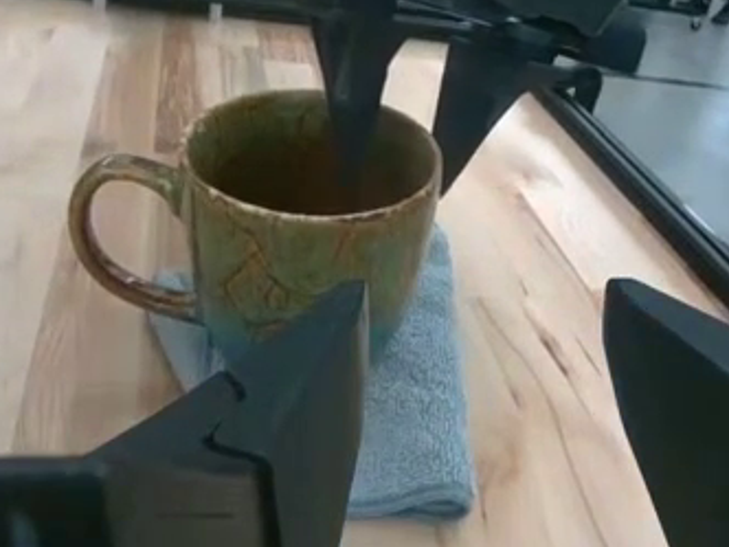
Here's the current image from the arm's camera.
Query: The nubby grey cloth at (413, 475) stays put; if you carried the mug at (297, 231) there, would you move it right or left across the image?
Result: Right
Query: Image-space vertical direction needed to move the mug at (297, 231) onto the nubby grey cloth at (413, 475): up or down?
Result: Down
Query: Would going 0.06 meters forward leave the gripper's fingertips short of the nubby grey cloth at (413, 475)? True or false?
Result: True
